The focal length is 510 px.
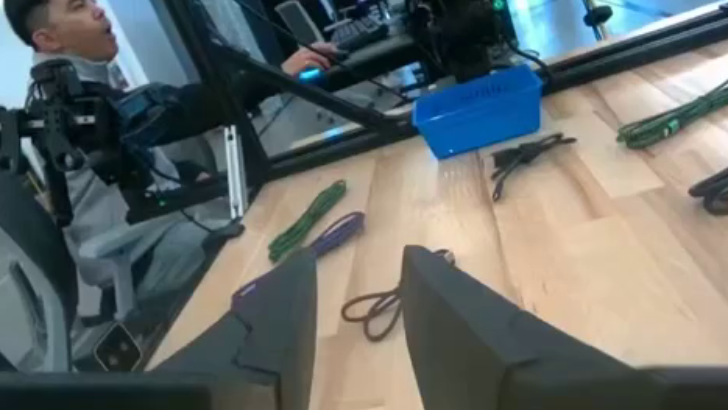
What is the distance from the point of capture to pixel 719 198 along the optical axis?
0.382m

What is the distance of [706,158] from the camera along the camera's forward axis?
448 millimetres

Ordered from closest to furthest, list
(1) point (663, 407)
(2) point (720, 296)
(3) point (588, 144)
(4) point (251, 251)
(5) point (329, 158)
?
(1) point (663, 407), (2) point (720, 296), (3) point (588, 144), (4) point (251, 251), (5) point (329, 158)

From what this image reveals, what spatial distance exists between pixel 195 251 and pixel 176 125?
0.244m

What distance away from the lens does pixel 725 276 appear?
0.329m

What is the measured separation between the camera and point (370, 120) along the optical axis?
76.2cm

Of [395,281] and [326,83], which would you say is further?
[326,83]

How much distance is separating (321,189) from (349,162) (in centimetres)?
8.0

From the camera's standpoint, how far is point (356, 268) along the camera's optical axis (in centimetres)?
48.4

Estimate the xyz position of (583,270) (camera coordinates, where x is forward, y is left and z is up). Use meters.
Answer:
(0.377, -0.155, -0.046)

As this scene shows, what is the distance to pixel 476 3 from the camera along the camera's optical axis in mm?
668

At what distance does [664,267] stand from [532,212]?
12.6 cm

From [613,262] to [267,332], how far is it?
360 mm

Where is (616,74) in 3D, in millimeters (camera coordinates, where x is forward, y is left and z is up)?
(690, -331, 174)

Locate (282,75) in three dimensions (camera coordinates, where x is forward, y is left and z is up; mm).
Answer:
(740, 122, 194)

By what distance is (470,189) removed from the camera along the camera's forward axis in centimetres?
54.6

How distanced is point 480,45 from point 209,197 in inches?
19.44

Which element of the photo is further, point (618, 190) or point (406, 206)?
point (406, 206)

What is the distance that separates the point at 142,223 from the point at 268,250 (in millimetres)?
434

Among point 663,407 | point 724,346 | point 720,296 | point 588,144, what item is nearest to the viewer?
point 663,407

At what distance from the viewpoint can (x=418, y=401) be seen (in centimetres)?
32.2

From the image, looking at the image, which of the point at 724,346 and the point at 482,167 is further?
the point at 482,167

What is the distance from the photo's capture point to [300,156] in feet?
2.742
